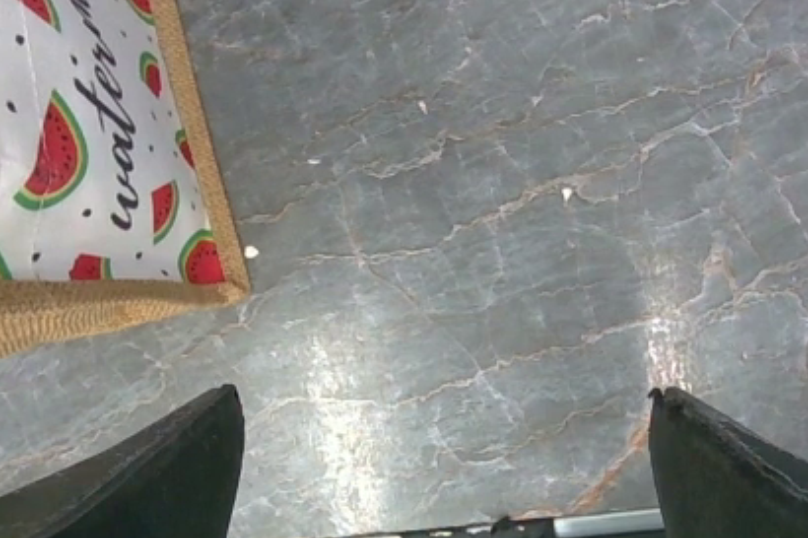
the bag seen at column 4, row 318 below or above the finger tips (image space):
above
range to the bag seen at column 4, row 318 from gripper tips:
17.7 centimetres
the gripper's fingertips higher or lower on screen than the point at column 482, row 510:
higher
